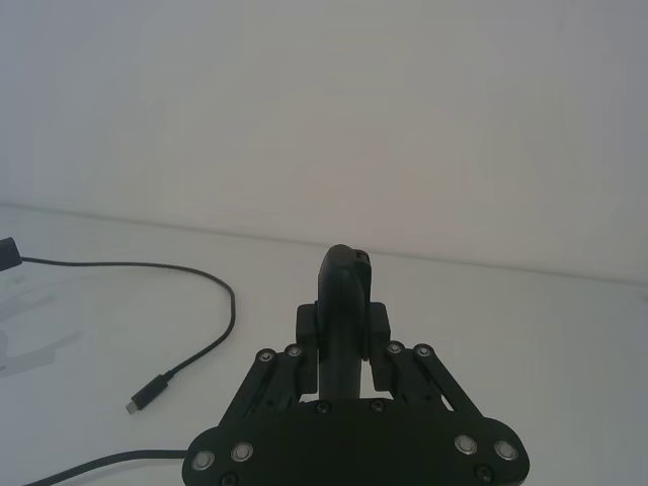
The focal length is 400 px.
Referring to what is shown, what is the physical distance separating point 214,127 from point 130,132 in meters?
0.141

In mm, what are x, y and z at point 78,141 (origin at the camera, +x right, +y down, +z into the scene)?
(-377, -159, 613)

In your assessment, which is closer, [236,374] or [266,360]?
[266,360]

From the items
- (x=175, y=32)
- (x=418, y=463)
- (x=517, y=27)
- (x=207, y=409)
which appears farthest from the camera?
(x=175, y=32)

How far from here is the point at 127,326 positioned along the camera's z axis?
15.98 inches

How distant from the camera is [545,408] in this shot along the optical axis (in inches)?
12.66

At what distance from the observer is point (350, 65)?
44.9cm

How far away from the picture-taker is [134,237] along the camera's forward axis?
56.8 cm

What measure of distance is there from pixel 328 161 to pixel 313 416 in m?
0.432

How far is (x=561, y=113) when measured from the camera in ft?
1.351

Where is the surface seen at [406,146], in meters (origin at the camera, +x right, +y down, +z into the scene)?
(0.101, -0.116, 0.477)

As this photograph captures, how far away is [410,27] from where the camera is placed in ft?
1.364

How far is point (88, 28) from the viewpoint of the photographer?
52.0 centimetres

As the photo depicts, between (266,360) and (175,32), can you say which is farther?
(175,32)

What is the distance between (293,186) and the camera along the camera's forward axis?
546 mm

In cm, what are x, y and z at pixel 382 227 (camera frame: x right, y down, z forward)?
(8.1, -2.2, 53.8)

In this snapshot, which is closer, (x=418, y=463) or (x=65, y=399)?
(x=418, y=463)

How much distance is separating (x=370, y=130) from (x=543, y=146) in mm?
192

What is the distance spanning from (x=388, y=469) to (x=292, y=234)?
1.563ft

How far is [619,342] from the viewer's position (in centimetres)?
37.9

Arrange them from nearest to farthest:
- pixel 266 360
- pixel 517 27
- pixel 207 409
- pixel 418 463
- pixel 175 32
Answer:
pixel 418 463 → pixel 266 360 → pixel 207 409 → pixel 517 27 → pixel 175 32

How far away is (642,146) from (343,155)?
0.317 metres

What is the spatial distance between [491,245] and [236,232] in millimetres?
361
